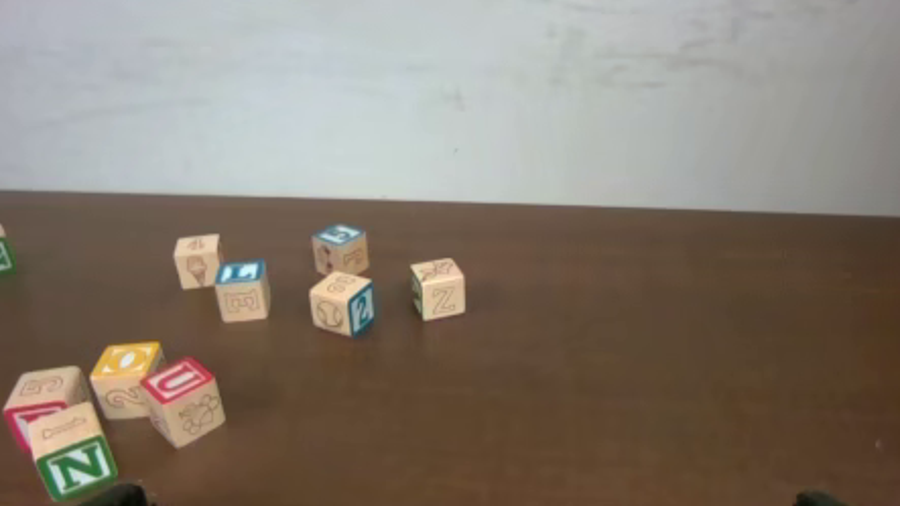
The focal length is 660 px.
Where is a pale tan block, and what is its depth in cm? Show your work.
Location: (198, 250)
Endpoints: (195, 236), (202, 286)
Span in pixels = √((202 − 195)² + (286 − 236)²) = 50 px
Real span ≈ 3.8 cm
Distance from the camera = focal length × real span / span in pixels = 660 × 3.8 / 50 = 50.2 cm
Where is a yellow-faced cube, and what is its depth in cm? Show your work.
Location: (437, 275)
Endpoints: (434, 260), (442, 315)
Span in pixels = √((442 − 434)² + (315 − 260)²) = 56 px
Real span ≈ 3.8 cm
Distance from the camera = focal length × real span / span in pixels = 660 × 3.8 / 56 = 44.8 cm
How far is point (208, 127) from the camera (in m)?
0.622
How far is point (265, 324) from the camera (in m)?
0.453
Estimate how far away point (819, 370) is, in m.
0.400
